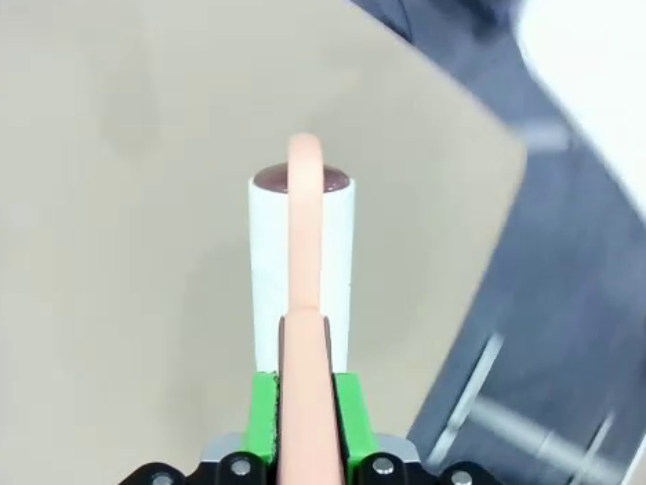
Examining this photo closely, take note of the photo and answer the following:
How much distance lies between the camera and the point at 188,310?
0.418 metres

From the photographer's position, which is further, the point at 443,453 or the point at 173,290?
the point at 443,453

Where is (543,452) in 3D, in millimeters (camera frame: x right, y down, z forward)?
(896, 833, 1760)

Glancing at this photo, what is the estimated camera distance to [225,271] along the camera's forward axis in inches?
16.86

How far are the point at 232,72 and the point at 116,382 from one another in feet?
0.942

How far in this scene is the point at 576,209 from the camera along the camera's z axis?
1723mm

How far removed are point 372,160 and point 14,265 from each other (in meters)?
0.336

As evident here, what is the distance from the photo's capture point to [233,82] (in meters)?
0.419

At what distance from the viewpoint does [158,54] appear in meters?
0.391

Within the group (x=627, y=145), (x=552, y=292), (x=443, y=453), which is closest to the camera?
(x=627, y=145)

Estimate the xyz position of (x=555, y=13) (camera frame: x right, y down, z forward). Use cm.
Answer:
(31.7, -32.0, 58.8)

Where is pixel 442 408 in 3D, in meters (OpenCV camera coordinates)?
(0.387, 0.530, 1.521)

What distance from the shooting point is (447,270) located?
52.1 cm

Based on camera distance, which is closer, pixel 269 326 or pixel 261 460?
pixel 261 460

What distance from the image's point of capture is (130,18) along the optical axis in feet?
1.243

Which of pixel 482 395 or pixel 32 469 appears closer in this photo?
pixel 32 469

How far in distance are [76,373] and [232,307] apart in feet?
0.493

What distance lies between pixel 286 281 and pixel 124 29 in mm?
315

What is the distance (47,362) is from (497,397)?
5.156ft

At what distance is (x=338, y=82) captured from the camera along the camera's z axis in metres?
0.457

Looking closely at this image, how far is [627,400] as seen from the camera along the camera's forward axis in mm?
1995

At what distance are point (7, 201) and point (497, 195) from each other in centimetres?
49.2

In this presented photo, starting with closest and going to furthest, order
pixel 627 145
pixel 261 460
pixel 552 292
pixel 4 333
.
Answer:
pixel 261 460 → pixel 4 333 → pixel 627 145 → pixel 552 292
